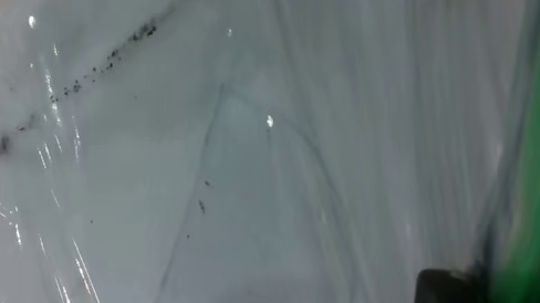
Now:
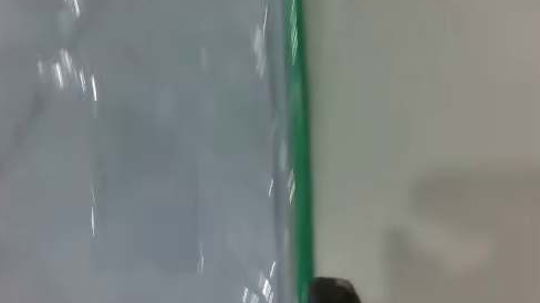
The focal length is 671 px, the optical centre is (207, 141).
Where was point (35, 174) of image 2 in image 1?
[115, 252]
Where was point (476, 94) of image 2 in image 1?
out of view
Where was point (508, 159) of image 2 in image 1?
out of view
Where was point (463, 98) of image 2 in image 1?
out of view
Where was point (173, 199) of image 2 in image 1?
out of view
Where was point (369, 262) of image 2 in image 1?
out of view
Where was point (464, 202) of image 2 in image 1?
out of view
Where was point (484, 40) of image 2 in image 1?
out of view
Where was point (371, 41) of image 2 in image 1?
out of view
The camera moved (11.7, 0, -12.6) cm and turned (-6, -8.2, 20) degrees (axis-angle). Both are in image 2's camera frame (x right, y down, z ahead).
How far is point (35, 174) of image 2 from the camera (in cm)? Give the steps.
Same point in image 1: (115, 252)
Lens distortion: small
Without the rotation = (115, 252) rotated by (6, 8.2, -20) degrees = (241, 189)
Shift in x = 241 − 35 = 206 px
Pixels from centre = 241 − 207 = 34 px
Depth = (focal length × move right − pixels from centre × move ahead) / shift = (671 × 11.7 − 34 × (-12.6)) / 206 = (7850.7 − (-428.4)) / 206 = 8279.1 / 206 = 40.2 cm
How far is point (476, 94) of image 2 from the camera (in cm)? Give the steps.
Same point in image 1: out of view, so can't triangulate
Estimated depth ≈ 35.5 cm
